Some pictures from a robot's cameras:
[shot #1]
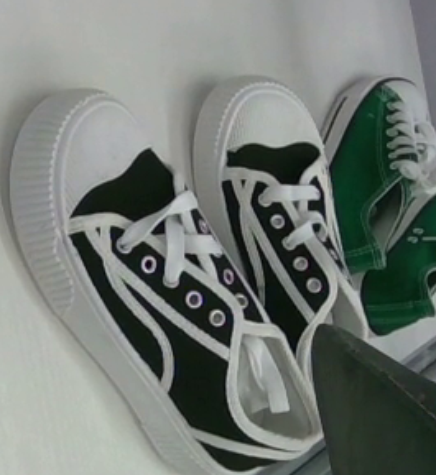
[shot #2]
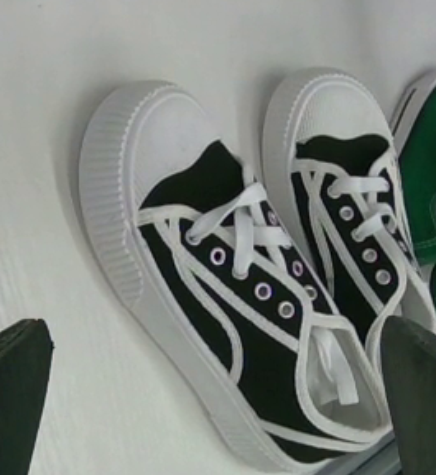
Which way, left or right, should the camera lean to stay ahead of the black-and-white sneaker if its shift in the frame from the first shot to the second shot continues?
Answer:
right
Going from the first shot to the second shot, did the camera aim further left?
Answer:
yes
